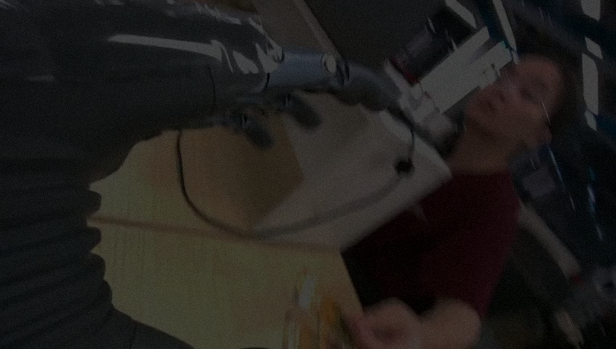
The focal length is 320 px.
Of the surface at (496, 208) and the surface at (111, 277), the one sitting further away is the surface at (496, 208).
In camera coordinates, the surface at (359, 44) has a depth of 0.419m.
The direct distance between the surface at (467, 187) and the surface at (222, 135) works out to 0.492m.
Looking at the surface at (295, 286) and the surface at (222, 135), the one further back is the surface at (222, 135).
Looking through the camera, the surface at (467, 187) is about 0.638m away.
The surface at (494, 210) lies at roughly 0.596m from the camera.
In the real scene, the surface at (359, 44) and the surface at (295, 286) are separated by 0.348m, point to point.
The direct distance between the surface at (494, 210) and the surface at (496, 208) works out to 0.007m.
